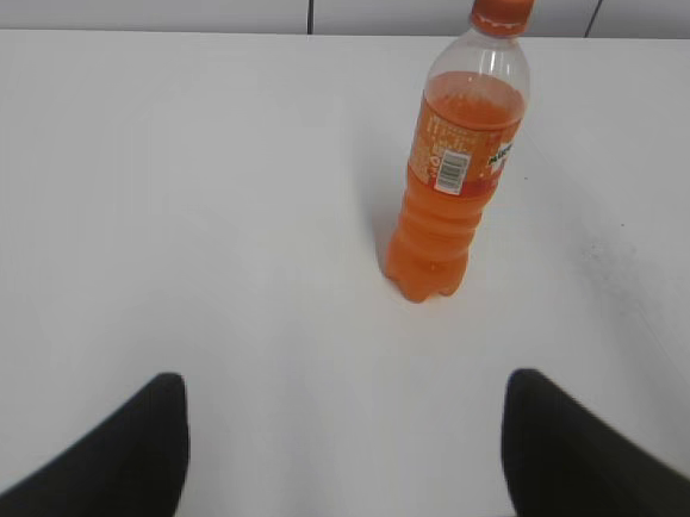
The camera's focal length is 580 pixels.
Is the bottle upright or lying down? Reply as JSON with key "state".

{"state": "upright"}

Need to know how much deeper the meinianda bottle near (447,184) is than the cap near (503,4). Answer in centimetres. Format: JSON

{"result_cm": 5.7}

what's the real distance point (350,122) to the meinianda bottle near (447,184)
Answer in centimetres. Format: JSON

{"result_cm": 21.2}

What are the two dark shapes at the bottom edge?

They are the fingers of the gripper.

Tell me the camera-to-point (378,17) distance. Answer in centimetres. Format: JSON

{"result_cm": 62.0}

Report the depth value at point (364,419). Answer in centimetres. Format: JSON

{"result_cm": 31.9}

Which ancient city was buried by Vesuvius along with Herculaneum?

Pompeii

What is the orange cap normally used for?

Sealing the bottle

